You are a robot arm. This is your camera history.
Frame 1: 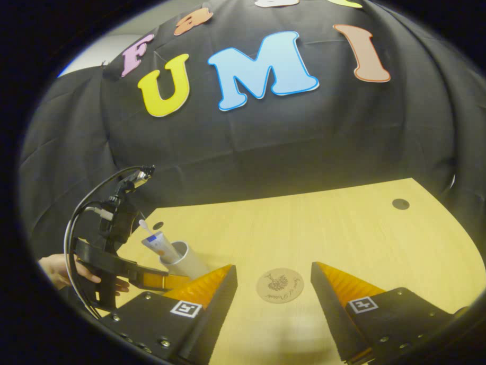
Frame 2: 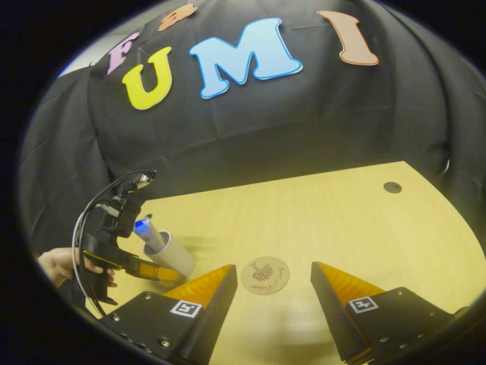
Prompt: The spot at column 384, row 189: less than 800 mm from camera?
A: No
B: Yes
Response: B

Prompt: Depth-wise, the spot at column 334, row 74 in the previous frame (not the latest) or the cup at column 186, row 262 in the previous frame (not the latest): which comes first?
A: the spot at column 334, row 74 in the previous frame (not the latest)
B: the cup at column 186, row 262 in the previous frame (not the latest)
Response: B

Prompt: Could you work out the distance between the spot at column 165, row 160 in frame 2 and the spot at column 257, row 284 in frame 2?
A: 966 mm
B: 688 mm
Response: B

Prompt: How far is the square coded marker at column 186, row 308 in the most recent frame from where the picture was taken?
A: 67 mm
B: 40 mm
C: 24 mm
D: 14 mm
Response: A

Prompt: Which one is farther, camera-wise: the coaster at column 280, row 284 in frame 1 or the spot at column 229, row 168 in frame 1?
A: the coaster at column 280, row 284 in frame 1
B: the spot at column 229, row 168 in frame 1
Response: B

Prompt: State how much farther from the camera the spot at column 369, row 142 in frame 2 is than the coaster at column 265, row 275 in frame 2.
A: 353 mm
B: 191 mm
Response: B

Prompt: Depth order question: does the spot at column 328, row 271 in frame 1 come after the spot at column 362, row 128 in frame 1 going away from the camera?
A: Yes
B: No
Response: B

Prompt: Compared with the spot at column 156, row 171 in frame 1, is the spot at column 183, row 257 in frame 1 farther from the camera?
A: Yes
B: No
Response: B

